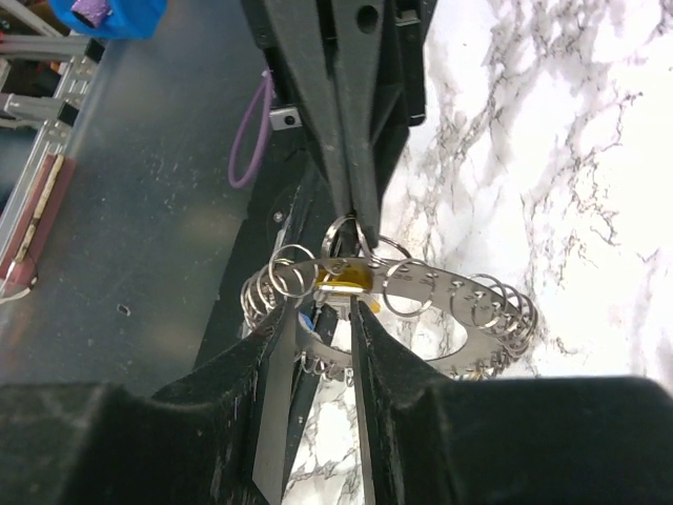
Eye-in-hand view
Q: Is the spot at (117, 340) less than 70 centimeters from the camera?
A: yep
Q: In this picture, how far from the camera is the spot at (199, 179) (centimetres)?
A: around 54.0 centimeters
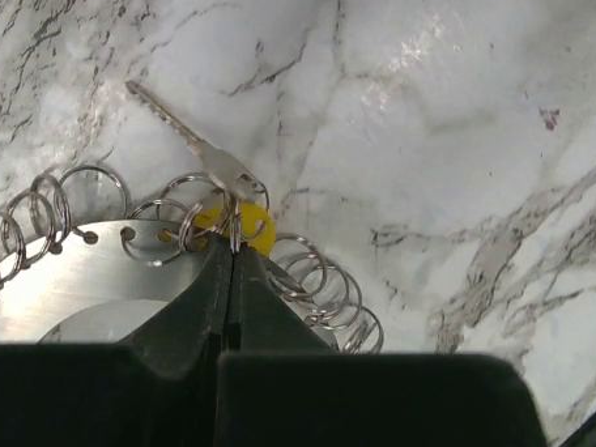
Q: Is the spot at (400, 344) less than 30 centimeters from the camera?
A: yep
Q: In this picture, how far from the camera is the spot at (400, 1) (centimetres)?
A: around 16.0 centimeters
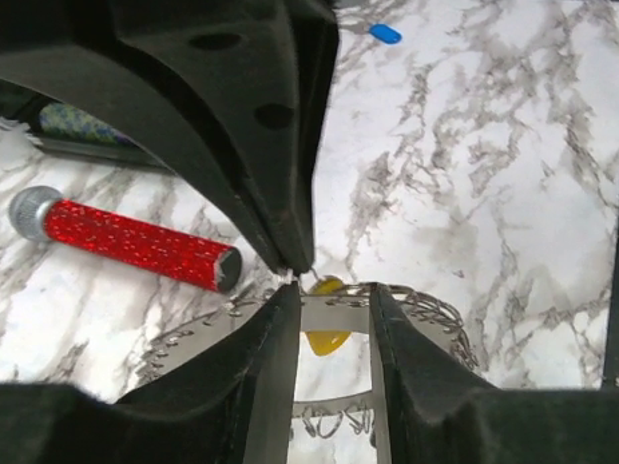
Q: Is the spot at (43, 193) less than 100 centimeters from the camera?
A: yep
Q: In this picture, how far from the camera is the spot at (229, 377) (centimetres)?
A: around 8.5 centimeters
